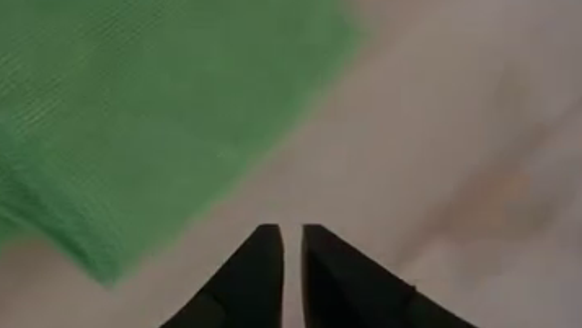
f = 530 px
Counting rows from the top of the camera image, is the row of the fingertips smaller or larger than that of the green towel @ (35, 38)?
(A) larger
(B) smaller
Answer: (A)
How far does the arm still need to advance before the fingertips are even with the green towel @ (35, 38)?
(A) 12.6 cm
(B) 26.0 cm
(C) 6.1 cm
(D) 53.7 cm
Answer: (C)
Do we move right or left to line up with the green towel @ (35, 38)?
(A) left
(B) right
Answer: (A)
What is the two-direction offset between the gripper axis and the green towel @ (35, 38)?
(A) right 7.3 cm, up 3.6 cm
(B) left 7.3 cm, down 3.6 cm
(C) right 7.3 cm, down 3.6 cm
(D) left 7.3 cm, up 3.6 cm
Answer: (D)
